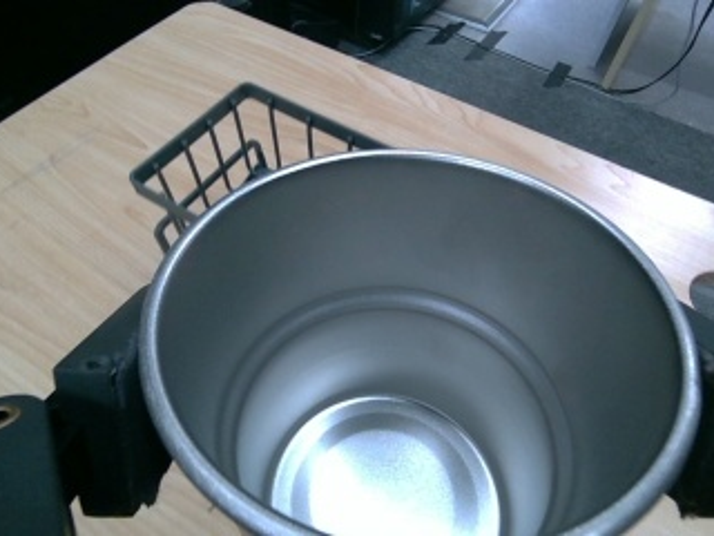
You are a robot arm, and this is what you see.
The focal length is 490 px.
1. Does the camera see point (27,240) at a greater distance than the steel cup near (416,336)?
Yes
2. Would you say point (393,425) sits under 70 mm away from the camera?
No
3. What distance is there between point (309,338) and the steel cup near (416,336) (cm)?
2.4 cm
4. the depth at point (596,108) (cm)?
145.1 cm
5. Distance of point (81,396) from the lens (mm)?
64 mm
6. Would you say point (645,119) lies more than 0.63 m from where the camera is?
Yes
